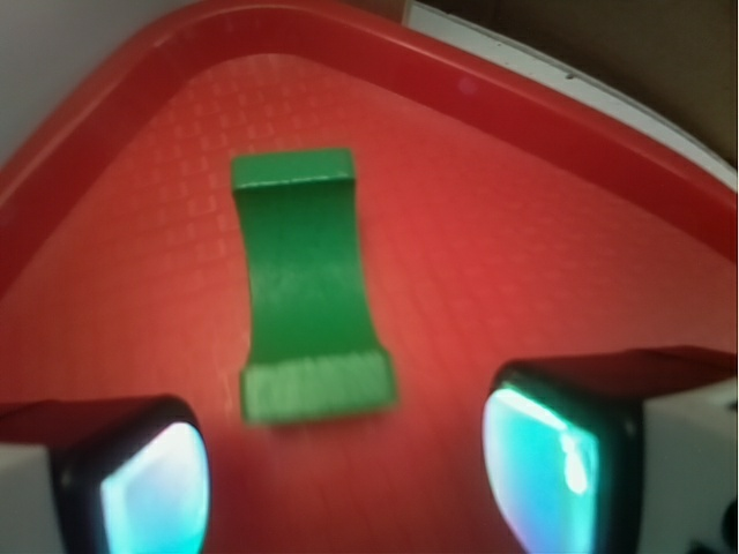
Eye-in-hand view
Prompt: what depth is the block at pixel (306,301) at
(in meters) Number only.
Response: 0.094

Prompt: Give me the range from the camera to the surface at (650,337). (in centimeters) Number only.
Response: 11.4

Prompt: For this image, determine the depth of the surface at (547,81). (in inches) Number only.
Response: 6.2

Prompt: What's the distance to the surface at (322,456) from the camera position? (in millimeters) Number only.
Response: 99

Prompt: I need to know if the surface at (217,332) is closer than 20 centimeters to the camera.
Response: yes

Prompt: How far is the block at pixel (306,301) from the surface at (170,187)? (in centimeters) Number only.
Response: 6.8

